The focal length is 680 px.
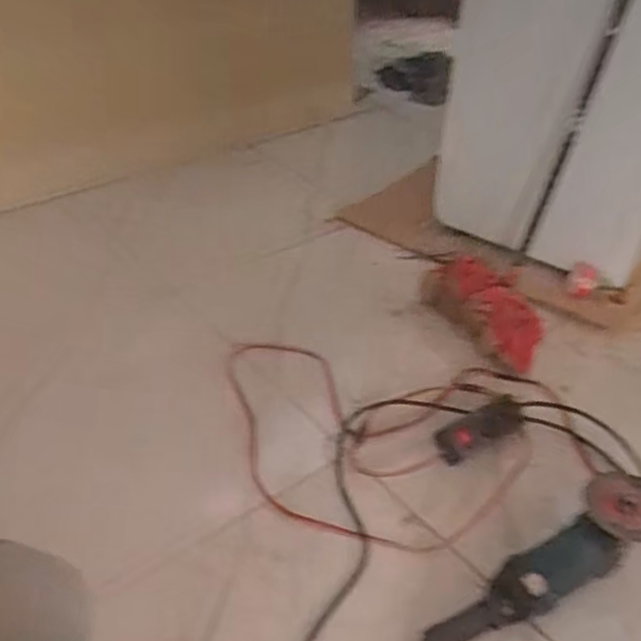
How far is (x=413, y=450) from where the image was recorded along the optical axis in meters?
0.96

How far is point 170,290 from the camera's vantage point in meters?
1.28

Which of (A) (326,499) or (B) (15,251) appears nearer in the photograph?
(A) (326,499)

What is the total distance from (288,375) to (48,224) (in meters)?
0.68

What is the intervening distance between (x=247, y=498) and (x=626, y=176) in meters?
0.80

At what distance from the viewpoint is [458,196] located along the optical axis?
1.40m

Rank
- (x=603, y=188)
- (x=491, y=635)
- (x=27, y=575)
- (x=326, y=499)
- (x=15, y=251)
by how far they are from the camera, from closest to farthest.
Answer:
(x=27, y=575)
(x=491, y=635)
(x=326, y=499)
(x=603, y=188)
(x=15, y=251)

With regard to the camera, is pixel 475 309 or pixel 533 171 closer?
pixel 475 309

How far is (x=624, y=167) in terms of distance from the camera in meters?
1.11

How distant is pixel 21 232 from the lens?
1414 mm

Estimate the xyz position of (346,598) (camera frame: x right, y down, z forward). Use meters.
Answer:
(0.030, 0.320, 0.778)

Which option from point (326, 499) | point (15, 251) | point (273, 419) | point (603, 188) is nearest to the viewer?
point (326, 499)

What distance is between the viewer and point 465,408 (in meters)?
1.01

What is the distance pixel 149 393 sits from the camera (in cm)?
129.0

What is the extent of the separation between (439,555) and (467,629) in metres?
0.10

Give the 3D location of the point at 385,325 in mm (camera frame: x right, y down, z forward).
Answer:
(119, 9, 1240)

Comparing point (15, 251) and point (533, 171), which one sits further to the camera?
point (15, 251)

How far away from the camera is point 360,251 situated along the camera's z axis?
137.0cm

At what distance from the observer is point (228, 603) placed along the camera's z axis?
76.9cm

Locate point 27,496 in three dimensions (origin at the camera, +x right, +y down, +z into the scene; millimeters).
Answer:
(-391, 235, 905)

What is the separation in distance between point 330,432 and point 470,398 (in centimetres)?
22.6

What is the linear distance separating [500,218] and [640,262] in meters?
0.36

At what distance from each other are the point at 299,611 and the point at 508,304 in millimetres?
588
